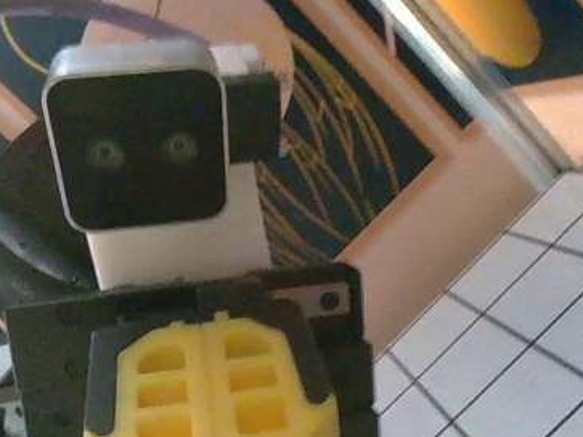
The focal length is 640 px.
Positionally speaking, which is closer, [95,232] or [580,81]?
[95,232]

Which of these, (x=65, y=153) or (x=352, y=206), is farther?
(x=352, y=206)

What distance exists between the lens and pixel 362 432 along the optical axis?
18.4 centimetres

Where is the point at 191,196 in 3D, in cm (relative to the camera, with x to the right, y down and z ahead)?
(-2.6, -0.5, 16.5)

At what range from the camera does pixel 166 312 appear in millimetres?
165

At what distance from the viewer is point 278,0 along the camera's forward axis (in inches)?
30.33

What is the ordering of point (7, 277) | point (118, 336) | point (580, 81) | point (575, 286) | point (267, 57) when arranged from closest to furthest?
point (118, 336) → point (7, 277) → point (575, 286) → point (580, 81) → point (267, 57)

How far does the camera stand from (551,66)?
0.675 m

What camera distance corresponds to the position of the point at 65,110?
0.146 meters

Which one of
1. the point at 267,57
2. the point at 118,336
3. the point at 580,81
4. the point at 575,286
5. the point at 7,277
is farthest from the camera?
the point at 267,57

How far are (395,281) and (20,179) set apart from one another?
650 mm

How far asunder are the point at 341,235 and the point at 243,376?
68.5 centimetres

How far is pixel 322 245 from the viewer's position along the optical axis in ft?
2.674

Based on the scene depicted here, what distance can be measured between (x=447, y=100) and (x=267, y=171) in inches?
9.47

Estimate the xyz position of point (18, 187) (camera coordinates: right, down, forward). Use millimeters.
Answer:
(-100, -12, 229)

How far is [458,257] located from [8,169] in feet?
2.270

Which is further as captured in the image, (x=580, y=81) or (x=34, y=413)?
(x=580, y=81)

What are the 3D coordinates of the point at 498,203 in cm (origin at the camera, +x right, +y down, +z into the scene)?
(26.7, -1.8, 84.0)

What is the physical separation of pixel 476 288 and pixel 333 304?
1.870 ft

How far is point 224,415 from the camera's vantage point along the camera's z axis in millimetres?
123

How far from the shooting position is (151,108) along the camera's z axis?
15.1 centimetres

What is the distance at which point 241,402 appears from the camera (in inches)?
4.98

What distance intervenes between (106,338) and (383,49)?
705 mm
